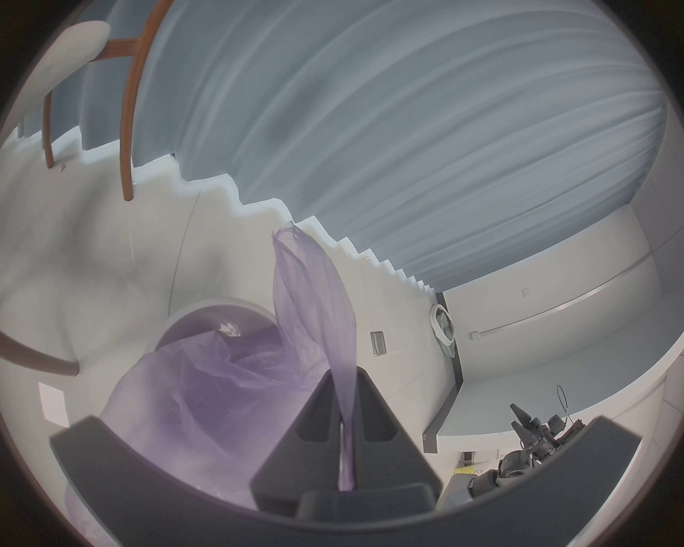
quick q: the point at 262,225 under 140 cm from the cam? yes
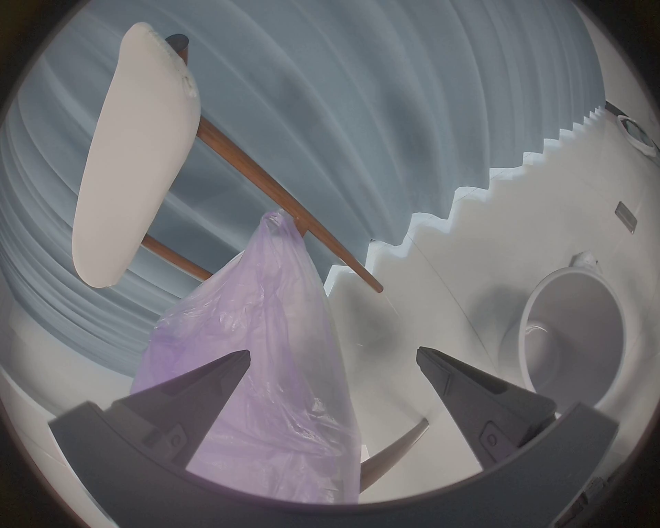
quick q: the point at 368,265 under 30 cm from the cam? no
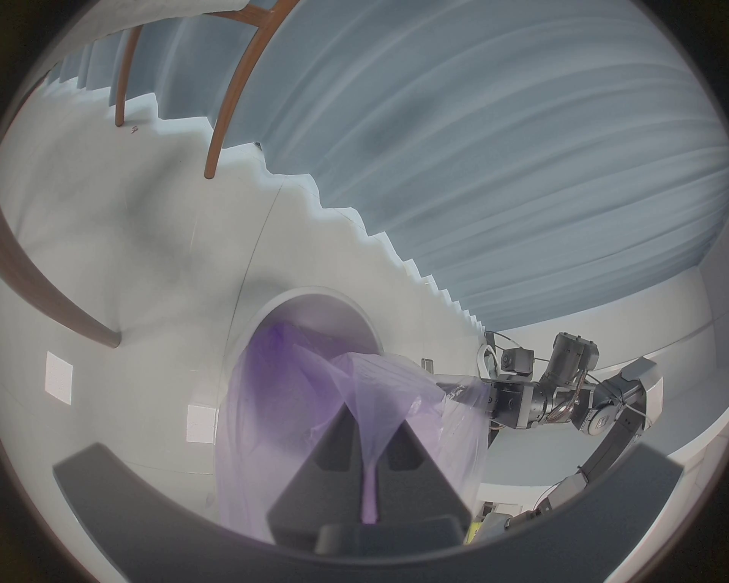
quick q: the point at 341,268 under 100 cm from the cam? yes
